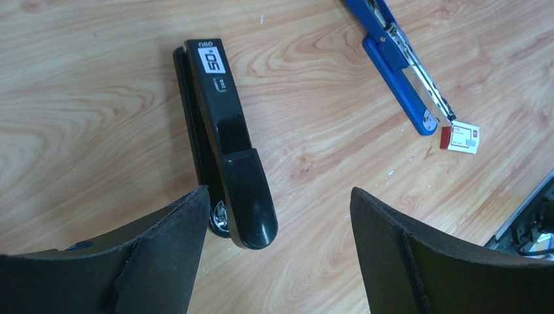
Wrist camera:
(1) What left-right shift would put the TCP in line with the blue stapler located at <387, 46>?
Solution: That's 108 millimeters right.
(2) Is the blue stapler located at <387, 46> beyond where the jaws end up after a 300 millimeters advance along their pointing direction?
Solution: nope
